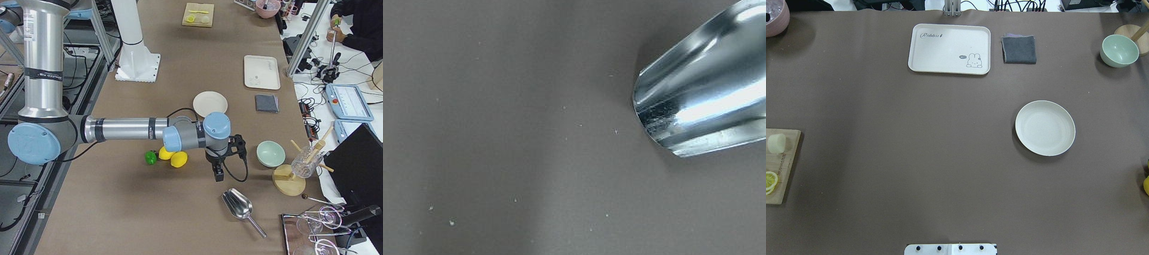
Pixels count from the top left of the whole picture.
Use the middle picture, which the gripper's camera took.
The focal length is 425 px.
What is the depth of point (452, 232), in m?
0.323
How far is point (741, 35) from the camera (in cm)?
27.3
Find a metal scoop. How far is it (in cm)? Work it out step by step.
Pixel: (749, 74)
Opposite edges: (731, 5), (762, 139)
Span in the image = √((762 - 731)² + (139 - 5)²) = 138 px
Real span ≈ 9.4 cm
Depth = focal length × real span / span in the image = 425 × 9.4 / 138 = 28.9 cm
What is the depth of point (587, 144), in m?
0.326
